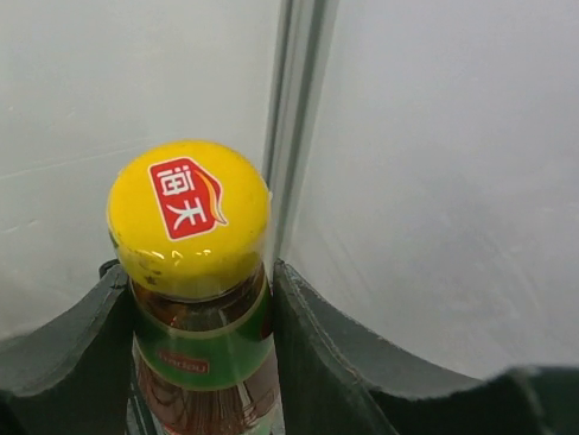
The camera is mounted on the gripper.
How far is pixel (332, 134) from me, looking through this camera? Tell me briefly.
Answer:
41 cm from the camera.
Is pixel (535, 50) more in the foreground than pixel (5, 332)? Reply YES or NO.
Answer:
YES
Let me know whether pixel (263, 383) is farther from the camera than 30 cm. Reply YES or NO.
Answer:
NO
which of pixel (25, 6) and pixel (144, 61) does the camera see from farther away
Tell me briefly.
Answer:
Pixel (144, 61) is the farther one.
Judging from the image, how far is pixel (535, 50) from pixel (5, 332)? Tell me briefly.
Answer:
About 55 cm apart.
Distance, pixel (25, 6) to pixel (263, 383)? Tell me briefly.
Answer:
I get 27 cm.
What's the depth of pixel (13, 26) in this frame? Tell me briefly.
Answer:
It's 30 cm away.
